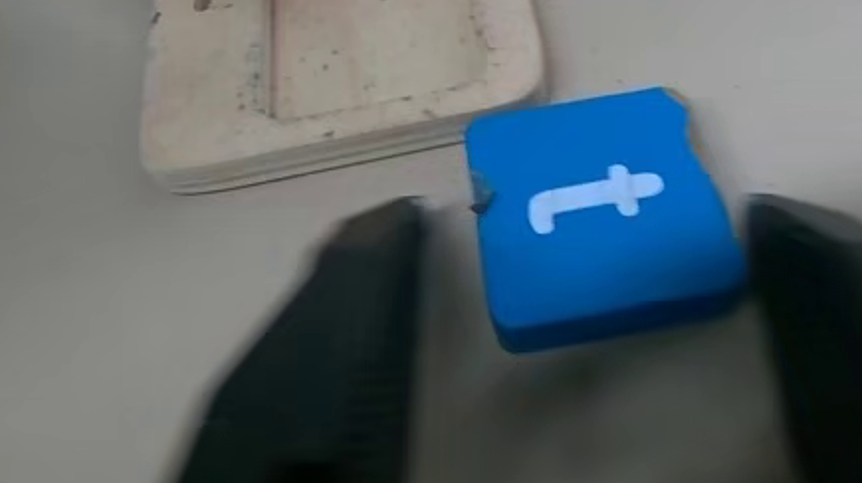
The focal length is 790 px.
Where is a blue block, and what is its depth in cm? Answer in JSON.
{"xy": [605, 222], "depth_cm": 9.3}
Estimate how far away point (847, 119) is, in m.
0.105
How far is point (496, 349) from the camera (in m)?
0.093
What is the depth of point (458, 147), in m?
0.109
